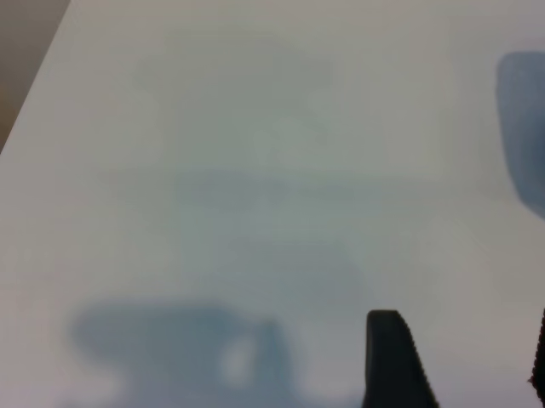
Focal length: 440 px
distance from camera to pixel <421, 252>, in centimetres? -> 33.7 cm
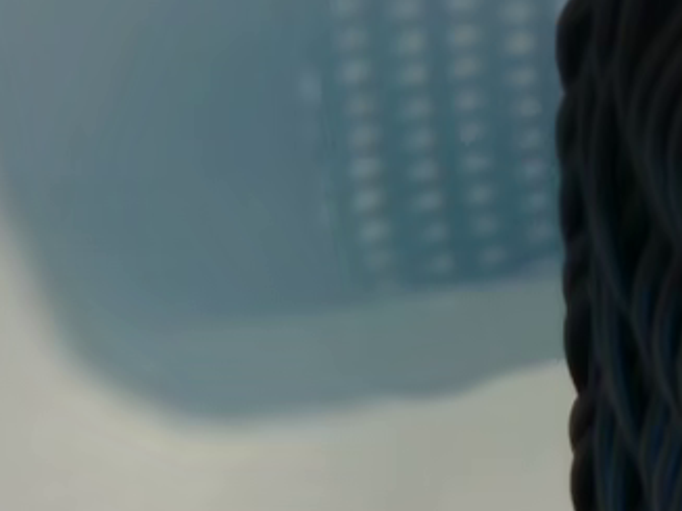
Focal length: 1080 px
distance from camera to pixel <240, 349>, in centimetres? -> 23.4 cm
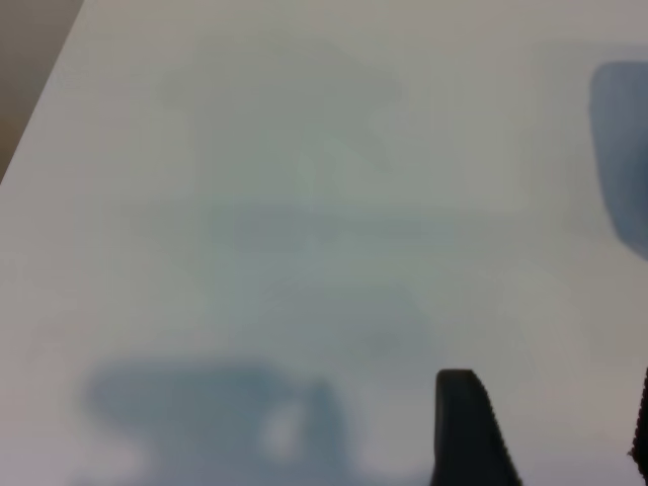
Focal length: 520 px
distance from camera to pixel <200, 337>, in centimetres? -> 31.3 cm
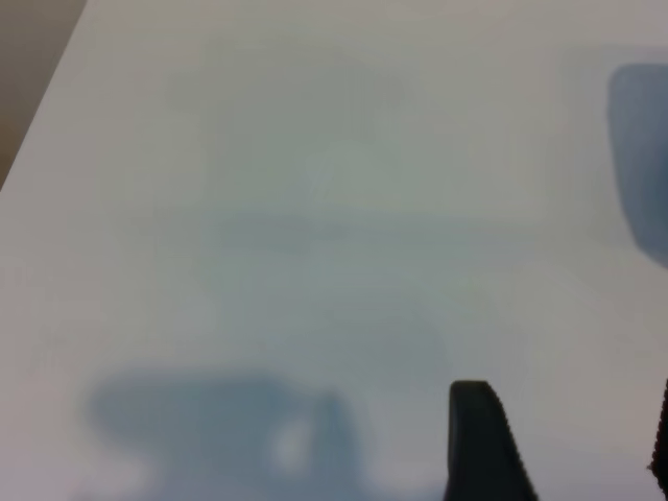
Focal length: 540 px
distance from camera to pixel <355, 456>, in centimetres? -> 28.7 cm
